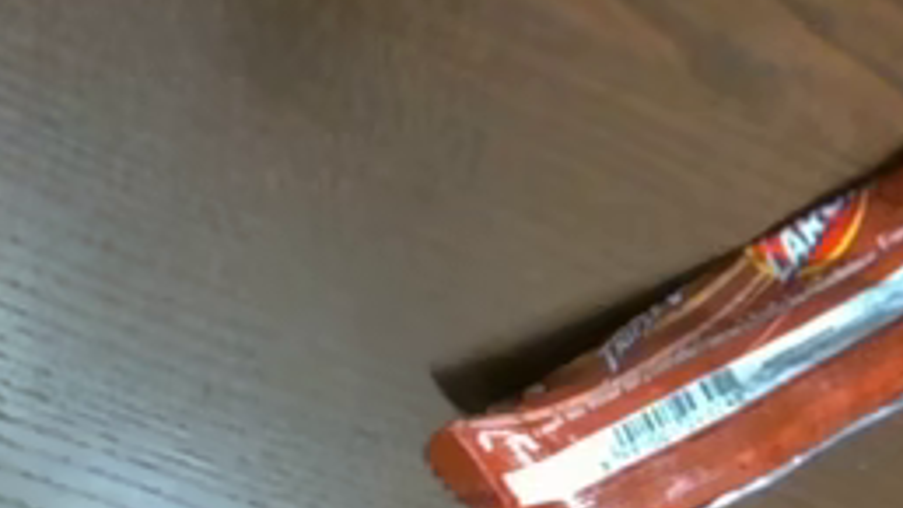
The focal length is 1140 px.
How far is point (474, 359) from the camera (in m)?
0.252
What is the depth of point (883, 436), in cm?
28.2
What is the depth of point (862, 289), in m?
0.246
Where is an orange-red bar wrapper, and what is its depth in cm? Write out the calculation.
Position in the image: (803, 317)
Opposite edges: (768, 237), (873, 419)
Span in the image = sqrt((873 - 768)^2 + (419 - 237)^2) = 210 px
True span: about 4.6 cm
Distance = focal length * true span / span in the image = 1140 * 4.6 / 210 = 25.0 cm
